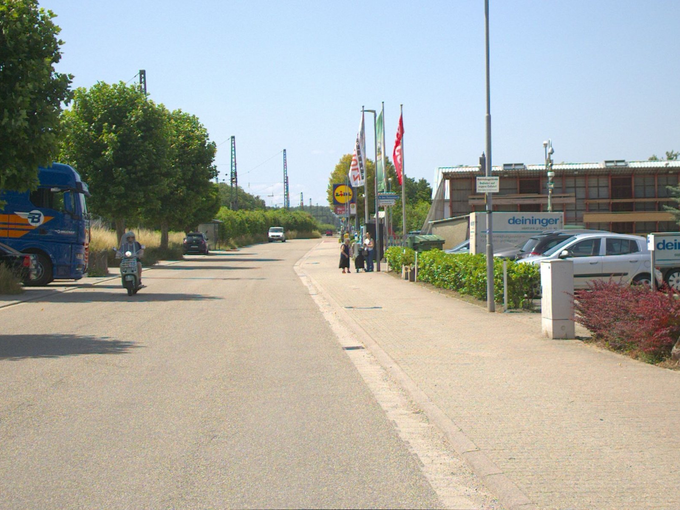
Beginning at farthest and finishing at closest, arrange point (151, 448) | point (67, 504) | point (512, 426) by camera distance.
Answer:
1. point (512, 426)
2. point (151, 448)
3. point (67, 504)

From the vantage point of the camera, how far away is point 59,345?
20.0m

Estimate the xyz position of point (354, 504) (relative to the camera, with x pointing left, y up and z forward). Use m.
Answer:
(-0.08, -1.40, 8.22)

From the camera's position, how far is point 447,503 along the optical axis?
8.30m

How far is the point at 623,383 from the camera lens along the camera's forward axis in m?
14.4

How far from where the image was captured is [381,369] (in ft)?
54.1

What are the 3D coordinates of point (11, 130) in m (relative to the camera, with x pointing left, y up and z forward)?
(8.28, 3.11, 36.67)

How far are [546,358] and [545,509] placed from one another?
382 inches

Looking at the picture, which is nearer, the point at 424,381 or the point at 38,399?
the point at 38,399

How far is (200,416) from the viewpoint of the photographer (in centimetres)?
1219

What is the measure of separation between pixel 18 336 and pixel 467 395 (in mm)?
10054

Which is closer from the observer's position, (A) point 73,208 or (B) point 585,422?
(B) point 585,422

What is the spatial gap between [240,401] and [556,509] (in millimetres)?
5889

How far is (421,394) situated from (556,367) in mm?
2968

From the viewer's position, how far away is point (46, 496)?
8.40m

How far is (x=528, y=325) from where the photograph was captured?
2358 centimetres

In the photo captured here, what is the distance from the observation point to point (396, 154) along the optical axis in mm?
74198

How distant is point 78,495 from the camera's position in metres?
8.39

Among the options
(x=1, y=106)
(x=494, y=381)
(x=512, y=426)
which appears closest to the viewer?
(x=512, y=426)

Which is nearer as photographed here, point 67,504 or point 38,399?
point 67,504

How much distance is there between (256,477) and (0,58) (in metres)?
29.2

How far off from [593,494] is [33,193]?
3713 centimetres

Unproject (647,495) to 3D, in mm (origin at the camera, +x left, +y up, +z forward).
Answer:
(-1740, -1351, 8241)
